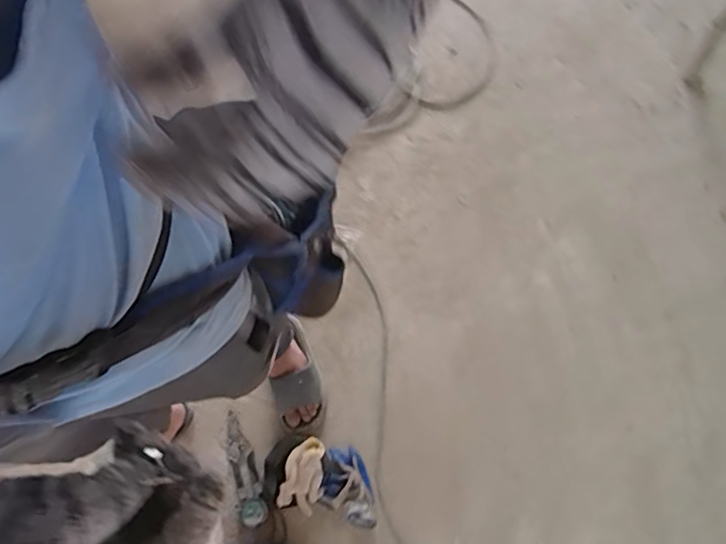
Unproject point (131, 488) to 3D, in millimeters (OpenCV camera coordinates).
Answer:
(-122, 114, 295)

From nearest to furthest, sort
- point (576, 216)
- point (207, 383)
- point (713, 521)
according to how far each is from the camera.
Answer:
point (207, 383)
point (713, 521)
point (576, 216)

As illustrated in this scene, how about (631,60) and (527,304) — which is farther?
(631,60)

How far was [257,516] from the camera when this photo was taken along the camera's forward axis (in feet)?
4.02

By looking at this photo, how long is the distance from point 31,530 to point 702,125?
167.5 cm

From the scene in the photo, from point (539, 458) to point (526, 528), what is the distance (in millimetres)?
148

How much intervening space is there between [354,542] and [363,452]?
190mm

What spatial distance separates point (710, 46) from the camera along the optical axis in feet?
4.98

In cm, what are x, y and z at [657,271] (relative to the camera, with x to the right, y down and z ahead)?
(71.3, -0.1, 135.2)

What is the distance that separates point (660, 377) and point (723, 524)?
324 millimetres

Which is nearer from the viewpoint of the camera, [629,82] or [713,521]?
[713,521]

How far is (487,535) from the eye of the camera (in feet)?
3.93

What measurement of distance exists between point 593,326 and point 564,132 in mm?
514

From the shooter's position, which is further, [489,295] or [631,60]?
[631,60]

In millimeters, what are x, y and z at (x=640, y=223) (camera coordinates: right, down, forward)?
(687, -121, 1386)

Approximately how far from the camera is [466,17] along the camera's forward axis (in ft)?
5.27

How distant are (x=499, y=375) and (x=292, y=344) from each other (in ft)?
1.63

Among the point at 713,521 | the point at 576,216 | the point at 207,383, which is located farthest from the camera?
the point at 576,216

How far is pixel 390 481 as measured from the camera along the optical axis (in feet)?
4.14

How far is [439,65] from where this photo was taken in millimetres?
1570

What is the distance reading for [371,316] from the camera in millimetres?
1362

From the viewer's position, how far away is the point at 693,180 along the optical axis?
4.659 feet

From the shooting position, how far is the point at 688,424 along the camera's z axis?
126.0cm
